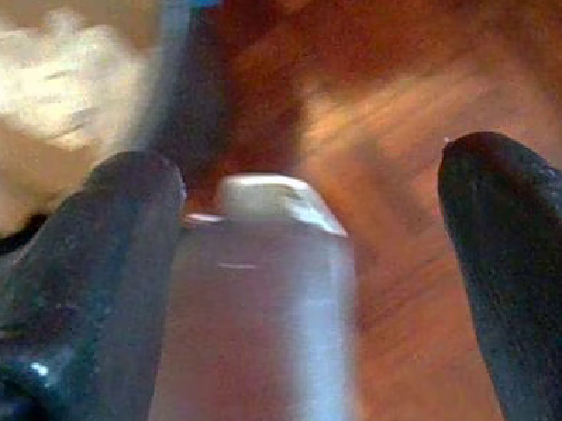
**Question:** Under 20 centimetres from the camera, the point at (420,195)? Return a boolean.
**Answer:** False

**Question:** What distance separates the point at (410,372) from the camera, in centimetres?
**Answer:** Approximately 53.6 centimetres.

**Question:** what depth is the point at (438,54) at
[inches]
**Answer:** Somewhere near 21.1 inches.

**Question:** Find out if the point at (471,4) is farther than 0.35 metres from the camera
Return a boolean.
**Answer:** True

